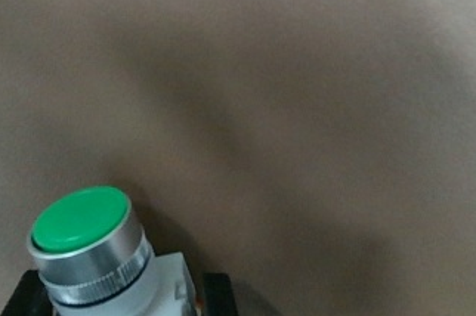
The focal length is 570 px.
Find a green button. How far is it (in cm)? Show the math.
Location: (83, 217)
Edges: (34, 242), (126, 196)
Apparent size = √((126 - 34)² + (242 - 196)²) = 103 px
Actual size ≈ 2.4 cm
Distance = focal length · actual size / apparent size = 570 · 2.4 / 103 = 13.3 cm
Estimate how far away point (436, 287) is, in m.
0.153
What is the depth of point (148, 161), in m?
0.154
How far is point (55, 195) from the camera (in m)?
0.162
